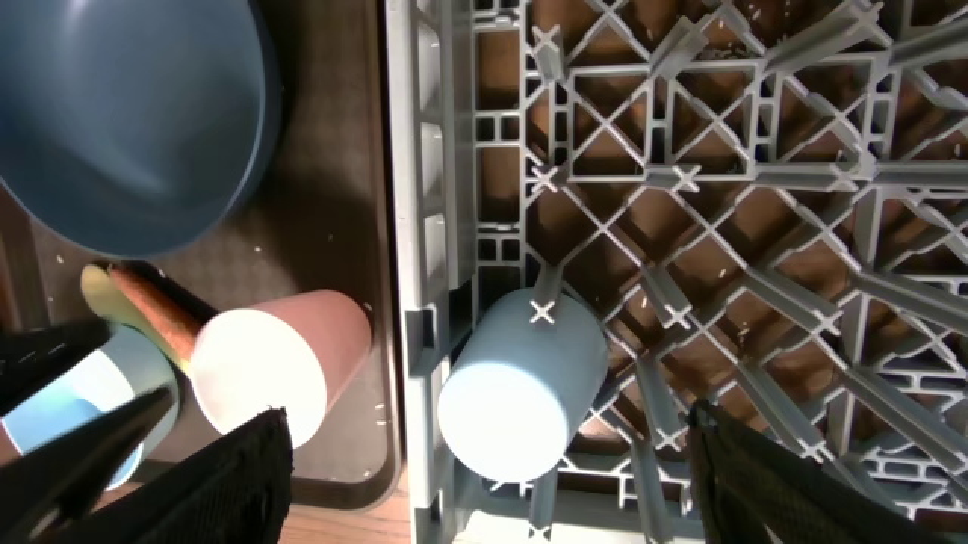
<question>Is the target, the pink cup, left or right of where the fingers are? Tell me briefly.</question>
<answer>Hmm, left.</answer>
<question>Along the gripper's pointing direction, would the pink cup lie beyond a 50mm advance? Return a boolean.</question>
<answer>true</answer>
